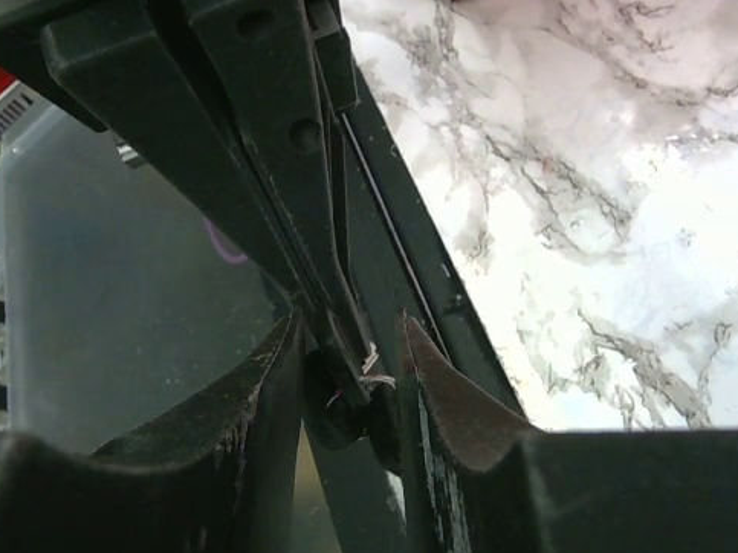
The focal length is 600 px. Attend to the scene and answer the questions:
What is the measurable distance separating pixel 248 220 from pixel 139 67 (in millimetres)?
50

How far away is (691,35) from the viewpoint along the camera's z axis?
0.384 metres

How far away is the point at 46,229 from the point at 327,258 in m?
0.707

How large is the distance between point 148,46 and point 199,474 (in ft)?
0.262

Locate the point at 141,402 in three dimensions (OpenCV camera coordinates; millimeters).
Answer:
(-215, 119, 572)

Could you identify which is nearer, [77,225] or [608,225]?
[608,225]

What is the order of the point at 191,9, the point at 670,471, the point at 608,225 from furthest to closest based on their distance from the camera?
the point at 608,225 → the point at 191,9 → the point at 670,471

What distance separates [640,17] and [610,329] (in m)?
0.220

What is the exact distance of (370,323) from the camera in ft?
1.515

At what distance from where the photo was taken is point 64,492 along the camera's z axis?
0.042 meters

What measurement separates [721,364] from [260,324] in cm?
34.2

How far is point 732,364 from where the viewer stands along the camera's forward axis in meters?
0.329

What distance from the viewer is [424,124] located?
48.2cm

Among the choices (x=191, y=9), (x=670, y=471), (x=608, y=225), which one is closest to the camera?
(x=670, y=471)

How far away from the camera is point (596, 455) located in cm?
3.4

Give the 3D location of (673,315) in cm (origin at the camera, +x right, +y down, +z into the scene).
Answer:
(17.9, 2.3, 35.1)

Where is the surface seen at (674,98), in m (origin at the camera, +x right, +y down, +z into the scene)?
(0.199, -0.116, 0.380)

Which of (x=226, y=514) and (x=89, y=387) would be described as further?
(x=89, y=387)

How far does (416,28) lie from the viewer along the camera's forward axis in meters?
0.513

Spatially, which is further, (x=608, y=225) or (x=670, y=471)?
(x=608, y=225)

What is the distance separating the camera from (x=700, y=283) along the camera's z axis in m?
0.347

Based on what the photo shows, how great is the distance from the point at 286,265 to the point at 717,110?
329 mm

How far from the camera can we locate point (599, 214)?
388 millimetres
